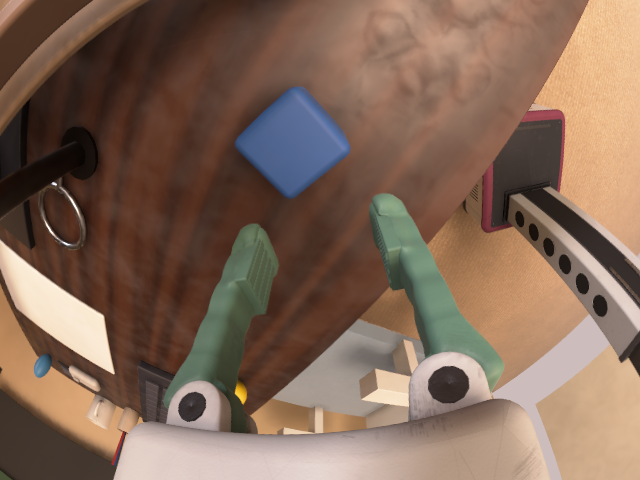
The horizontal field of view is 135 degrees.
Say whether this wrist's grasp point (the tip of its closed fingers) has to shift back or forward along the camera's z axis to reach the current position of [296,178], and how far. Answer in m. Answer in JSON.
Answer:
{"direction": "forward", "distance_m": 0.031}

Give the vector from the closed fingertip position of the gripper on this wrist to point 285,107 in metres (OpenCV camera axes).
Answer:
(-0.020, -0.074, 0.007)

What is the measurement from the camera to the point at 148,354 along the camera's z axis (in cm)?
38.8

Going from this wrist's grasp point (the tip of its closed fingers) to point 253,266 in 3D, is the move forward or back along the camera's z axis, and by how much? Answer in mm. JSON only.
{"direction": "back", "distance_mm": 24}

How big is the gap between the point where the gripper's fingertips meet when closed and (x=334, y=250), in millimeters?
129

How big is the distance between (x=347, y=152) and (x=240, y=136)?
6.6cm

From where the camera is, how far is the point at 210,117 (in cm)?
19.3

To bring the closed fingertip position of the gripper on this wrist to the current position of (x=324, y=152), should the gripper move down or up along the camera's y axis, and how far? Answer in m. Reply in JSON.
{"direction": "up", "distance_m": 0.050}

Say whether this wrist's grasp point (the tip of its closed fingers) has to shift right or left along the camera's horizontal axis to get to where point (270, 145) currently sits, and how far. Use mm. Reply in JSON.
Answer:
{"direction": "left", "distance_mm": 30}

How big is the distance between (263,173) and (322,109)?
2.31 inches

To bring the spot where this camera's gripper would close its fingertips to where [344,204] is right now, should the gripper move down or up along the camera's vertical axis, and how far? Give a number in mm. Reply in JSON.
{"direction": "up", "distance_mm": 29}

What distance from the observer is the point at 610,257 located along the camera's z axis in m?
0.400

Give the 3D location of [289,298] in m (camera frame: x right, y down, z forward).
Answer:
(-0.034, 0.065, 0.299)

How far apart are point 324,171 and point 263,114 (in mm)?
51

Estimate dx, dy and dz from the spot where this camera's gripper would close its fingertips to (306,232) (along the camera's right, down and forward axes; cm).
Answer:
(-1.3, -0.5, 11.6)

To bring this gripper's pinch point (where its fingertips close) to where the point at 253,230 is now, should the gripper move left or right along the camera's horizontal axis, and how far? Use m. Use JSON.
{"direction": "left", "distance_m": 0.032}

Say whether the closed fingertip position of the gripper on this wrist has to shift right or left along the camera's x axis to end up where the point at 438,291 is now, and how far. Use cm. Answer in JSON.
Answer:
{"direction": "right", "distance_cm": 3.4}

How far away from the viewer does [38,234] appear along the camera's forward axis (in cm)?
25.2

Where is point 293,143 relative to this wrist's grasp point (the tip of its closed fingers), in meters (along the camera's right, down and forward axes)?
(-0.016, -0.055, 0.019)

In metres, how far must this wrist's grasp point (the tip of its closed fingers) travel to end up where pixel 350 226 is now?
0.117
